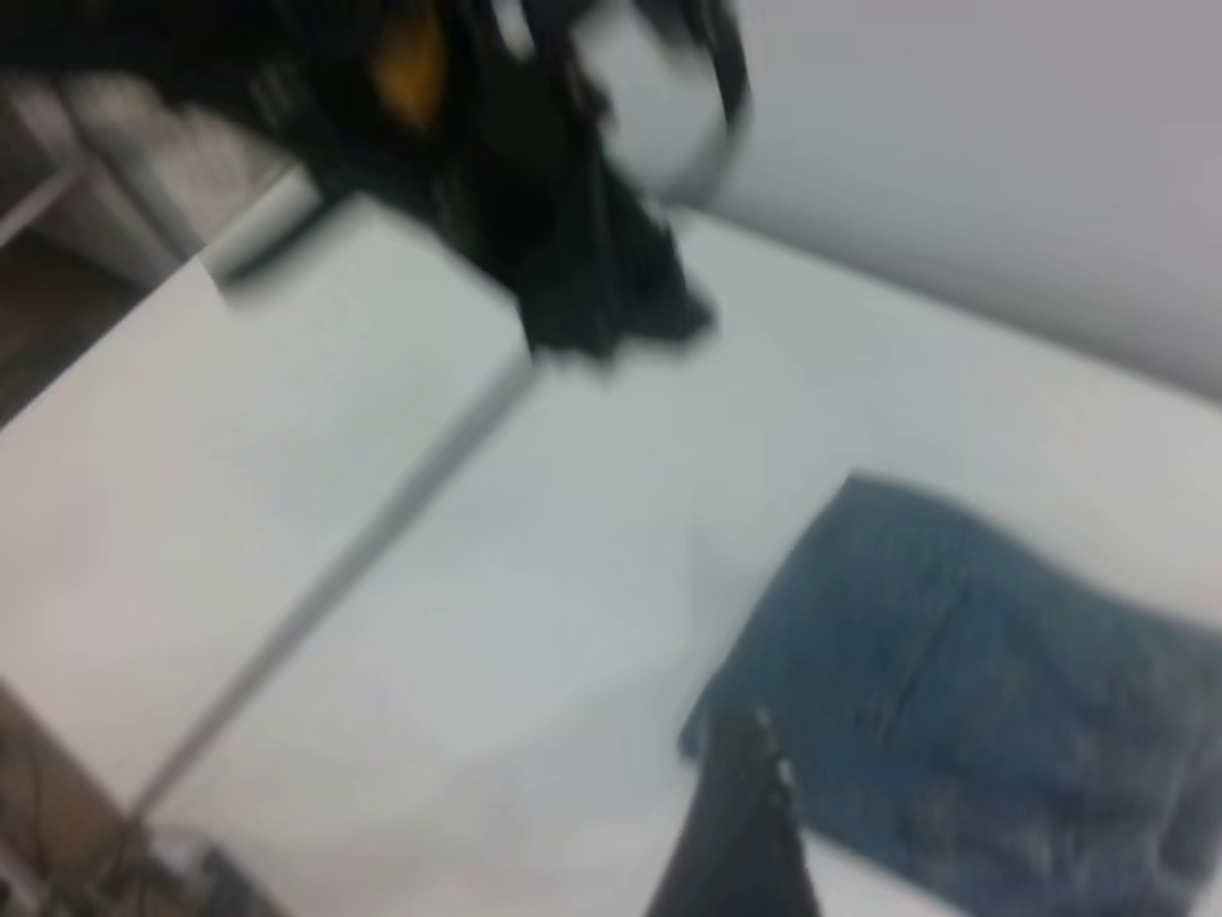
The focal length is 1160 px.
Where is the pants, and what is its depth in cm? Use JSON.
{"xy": [974, 707], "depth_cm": 61.1}
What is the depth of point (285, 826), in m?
0.72
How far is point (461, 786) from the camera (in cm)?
70.4
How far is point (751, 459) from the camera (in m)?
0.78
